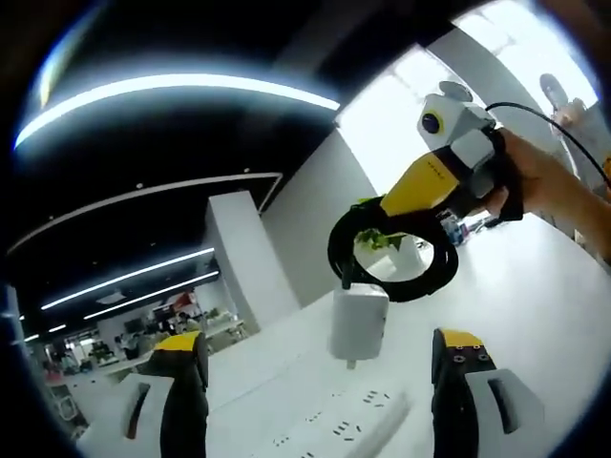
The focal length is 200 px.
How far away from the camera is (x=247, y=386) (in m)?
0.289

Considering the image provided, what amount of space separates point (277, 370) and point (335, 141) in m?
2.801

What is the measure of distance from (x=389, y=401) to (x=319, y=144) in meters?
3.091

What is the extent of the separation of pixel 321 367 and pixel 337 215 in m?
2.668

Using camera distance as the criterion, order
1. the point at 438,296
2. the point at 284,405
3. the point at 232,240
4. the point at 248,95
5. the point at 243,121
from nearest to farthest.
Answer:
the point at 284,405, the point at 438,296, the point at 248,95, the point at 243,121, the point at 232,240

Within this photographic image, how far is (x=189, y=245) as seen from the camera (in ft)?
13.194

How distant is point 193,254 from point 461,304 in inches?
197.12

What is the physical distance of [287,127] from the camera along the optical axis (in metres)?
2.466

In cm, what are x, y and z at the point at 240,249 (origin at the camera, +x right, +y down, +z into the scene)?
(-111.8, 15.0, 288.6)

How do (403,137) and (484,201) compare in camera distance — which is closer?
(484,201)

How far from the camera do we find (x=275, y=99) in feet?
6.322

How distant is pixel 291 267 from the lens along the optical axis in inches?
153.30

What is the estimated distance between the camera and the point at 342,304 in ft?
0.381

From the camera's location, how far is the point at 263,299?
9.149ft

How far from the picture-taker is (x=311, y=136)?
2.828 meters

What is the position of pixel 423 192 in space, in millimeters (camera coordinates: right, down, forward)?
(61, -27, 100)

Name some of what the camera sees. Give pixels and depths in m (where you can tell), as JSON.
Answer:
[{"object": "white pillar", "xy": [250, 258], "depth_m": 2.933}, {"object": "green plant", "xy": [387, 239]}, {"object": "white power strip", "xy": [336, 427]}, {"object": "white charger", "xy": [358, 322], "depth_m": 0.114}, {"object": "white desk", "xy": [535, 315]}, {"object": "coiled black cable", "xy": [420, 286]}]

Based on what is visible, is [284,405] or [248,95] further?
[248,95]
